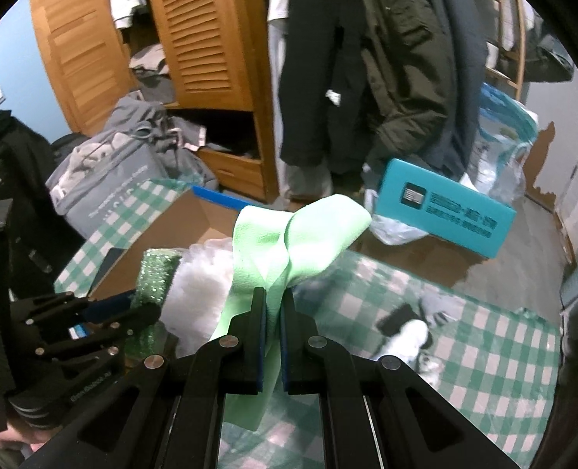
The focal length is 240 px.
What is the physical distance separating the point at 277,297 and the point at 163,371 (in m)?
0.064

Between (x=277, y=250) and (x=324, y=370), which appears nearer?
(x=324, y=370)

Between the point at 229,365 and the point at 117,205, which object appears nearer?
the point at 229,365

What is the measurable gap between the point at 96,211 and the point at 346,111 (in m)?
0.693

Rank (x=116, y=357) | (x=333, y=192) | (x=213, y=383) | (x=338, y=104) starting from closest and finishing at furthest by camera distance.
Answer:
(x=213, y=383), (x=116, y=357), (x=338, y=104), (x=333, y=192)

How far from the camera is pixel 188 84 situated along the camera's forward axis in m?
0.700

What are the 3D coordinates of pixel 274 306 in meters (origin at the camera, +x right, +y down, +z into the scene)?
(-0.007, 0.035, 0.111)

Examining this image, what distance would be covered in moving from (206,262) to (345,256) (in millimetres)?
224

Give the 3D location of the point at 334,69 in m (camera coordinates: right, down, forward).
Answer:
(0.113, -0.383, 0.455)

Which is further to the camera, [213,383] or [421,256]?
[421,256]

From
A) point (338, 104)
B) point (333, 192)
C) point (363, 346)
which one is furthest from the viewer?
point (333, 192)

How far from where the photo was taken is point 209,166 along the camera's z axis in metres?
0.996

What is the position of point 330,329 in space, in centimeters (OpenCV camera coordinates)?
(6.0, 13.4, 31.7)

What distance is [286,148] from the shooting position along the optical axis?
598mm

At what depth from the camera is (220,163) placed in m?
0.957

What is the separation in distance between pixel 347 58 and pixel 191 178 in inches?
23.46

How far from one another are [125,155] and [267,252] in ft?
2.092

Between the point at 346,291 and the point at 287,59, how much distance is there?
1.710 feet

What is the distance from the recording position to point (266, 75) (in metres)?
0.639

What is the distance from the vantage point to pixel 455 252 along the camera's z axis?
1.619 ft

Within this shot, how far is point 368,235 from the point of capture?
0.653 m

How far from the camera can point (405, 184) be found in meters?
0.459

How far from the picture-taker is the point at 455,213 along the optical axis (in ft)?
1.409
